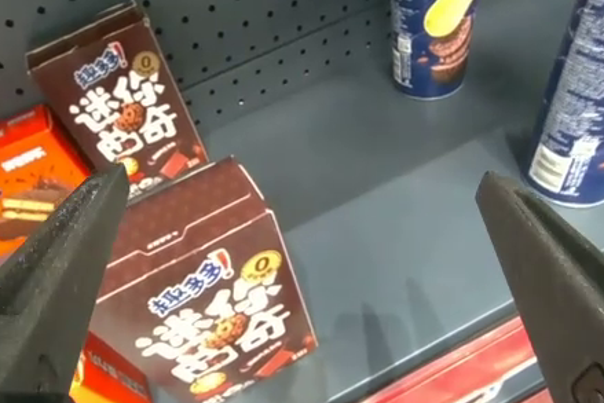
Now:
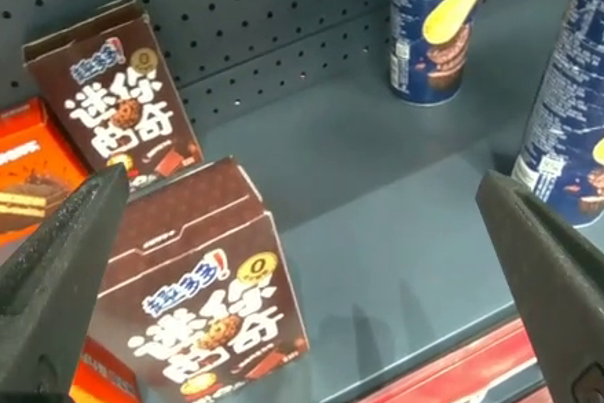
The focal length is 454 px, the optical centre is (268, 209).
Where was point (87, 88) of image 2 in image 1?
[90, 93]
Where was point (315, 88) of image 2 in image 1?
[318, 86]
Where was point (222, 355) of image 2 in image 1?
[230, 354]
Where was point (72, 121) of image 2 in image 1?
[77, 126]
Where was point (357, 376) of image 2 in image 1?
[367, 372]
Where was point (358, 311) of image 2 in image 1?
[367, 308]
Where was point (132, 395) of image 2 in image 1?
[143, 395]
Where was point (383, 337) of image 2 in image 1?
[393, 332]
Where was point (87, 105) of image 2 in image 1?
[91, 110]
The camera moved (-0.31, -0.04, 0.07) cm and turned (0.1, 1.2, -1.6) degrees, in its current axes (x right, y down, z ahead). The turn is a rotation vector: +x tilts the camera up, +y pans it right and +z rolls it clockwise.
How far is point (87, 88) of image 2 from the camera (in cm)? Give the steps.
In image 1: (90, 93)
Lens distortion: small
Corrected for the turn = (90, 93) rotated by (-0.1, -1.2, 1.6) degrees = (82, 88)
Shift in x = 82 − 87 = -5 px, too small to triangulate
Estimated depth ≈ 34.2 cm
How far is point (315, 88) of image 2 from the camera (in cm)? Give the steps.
In image 1: (318, 86)
Lens distortion: small
Corrected for the turn = (318, 86) rotated by (-0.1, -1.2, 1.6) degrees = (312, 88)
Shift in x = 312 − 315 = -3 px, too small to triangulate
Estimated depth ≈ 48.1 cm
